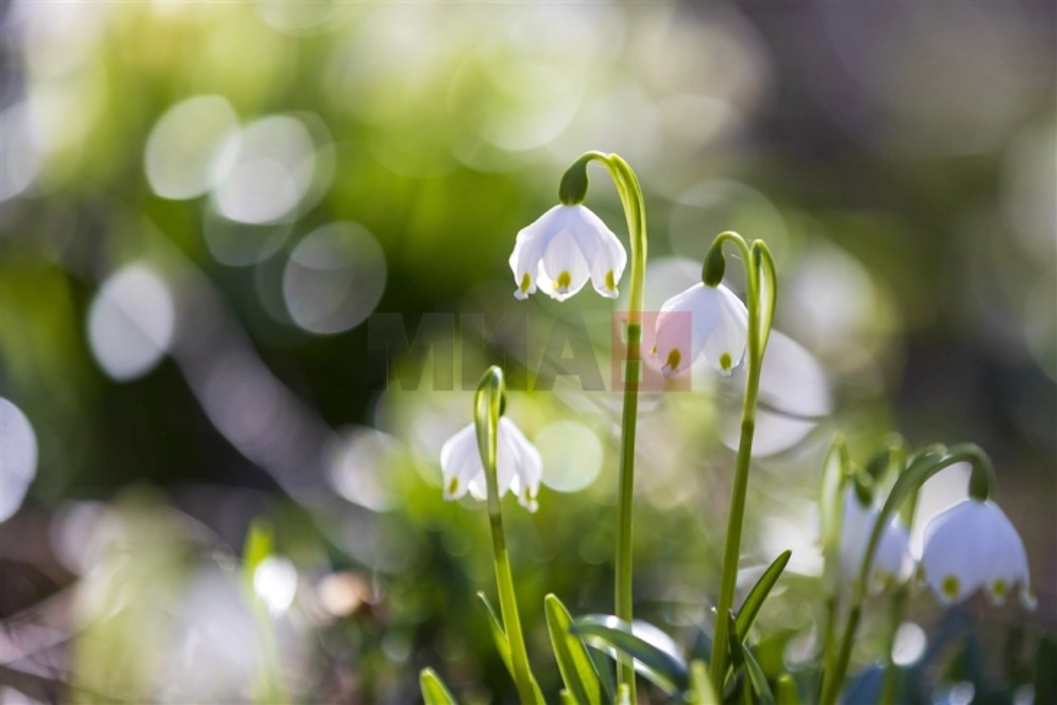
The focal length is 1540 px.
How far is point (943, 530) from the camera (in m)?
0.316
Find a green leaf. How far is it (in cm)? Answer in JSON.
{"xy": [634, 649], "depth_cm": 30.2}
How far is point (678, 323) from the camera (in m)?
0.307
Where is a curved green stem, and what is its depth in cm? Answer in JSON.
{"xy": [749, 427], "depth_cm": 30.1}
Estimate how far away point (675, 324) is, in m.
0.307
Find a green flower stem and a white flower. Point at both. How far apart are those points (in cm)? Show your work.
Green flower stem: at (633, 374), depth ≈ 30.5 cm
White flower: at (566, 255), depth ≈ 31.3 cm
Offset in the image plane ≈ 2.7 cm
Depth offset = 31.3 − 30.5 = 0.8 cm
Total distance = √(offset in the image plane² + depth offset²) = √(2.7² + 0.8²) = 2.8 cm
